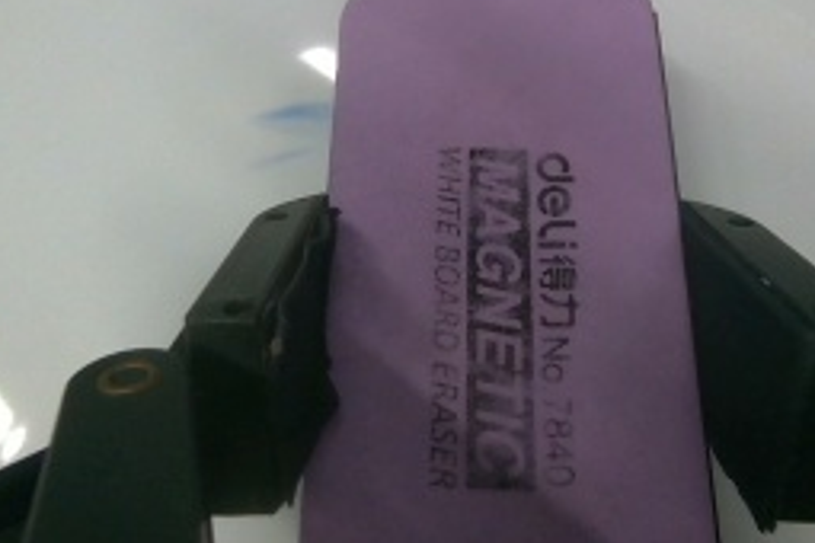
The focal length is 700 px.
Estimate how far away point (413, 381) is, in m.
0.083
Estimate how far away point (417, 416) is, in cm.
8.1
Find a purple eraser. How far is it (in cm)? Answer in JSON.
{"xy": [509, 477], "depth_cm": 7.8}
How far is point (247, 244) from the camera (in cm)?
8.3
